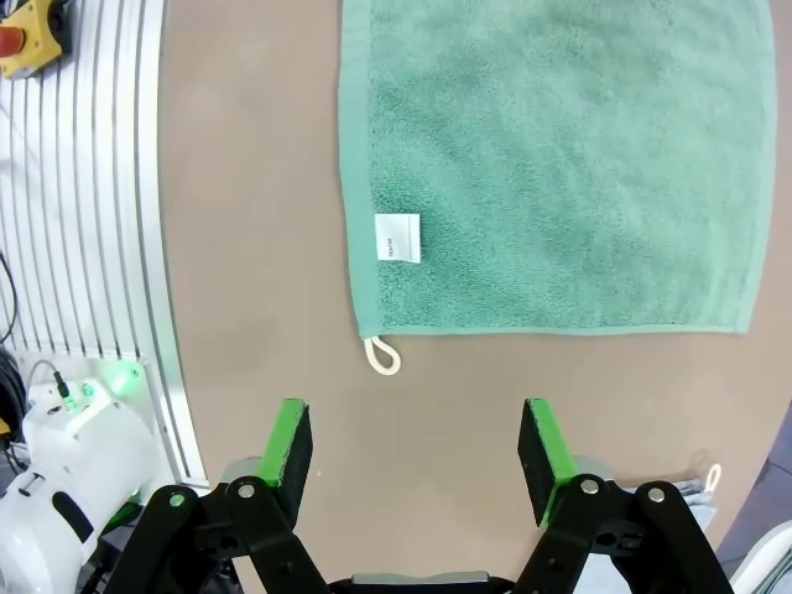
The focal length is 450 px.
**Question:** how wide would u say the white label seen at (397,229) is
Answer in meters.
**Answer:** 0.027 m

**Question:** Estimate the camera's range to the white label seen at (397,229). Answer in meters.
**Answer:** 0.287 m

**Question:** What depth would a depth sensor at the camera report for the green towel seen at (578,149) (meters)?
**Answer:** 0.270 m

